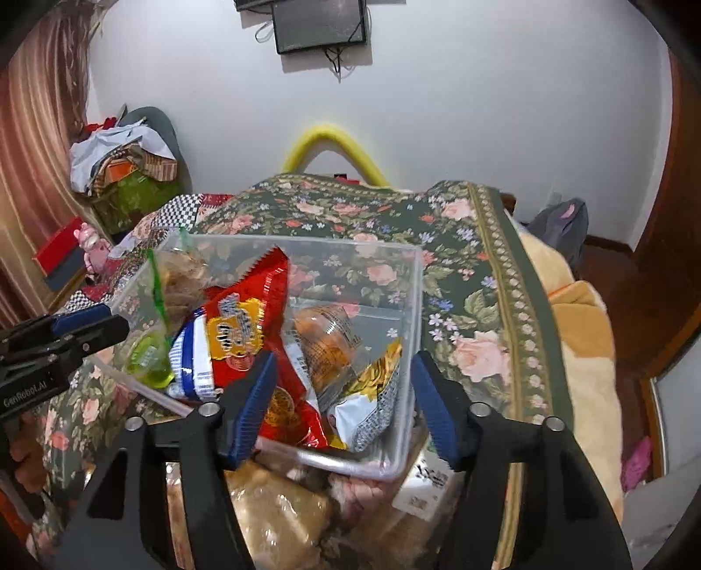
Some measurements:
Input: Depth of the bedspread at (473,272) minus depth of the spot at (554,317) (meters)? Just the number.
Output: 0.075
Input: Estimate how far from the lens the tan bag at (280,513) is. (Unit: meters) Just the number.
Output: 0.104
Input: Please tell me the depth of the red snack bag at (246,324) as seen from the camera. (Unit: meters) Just the number.
Output: 0.137
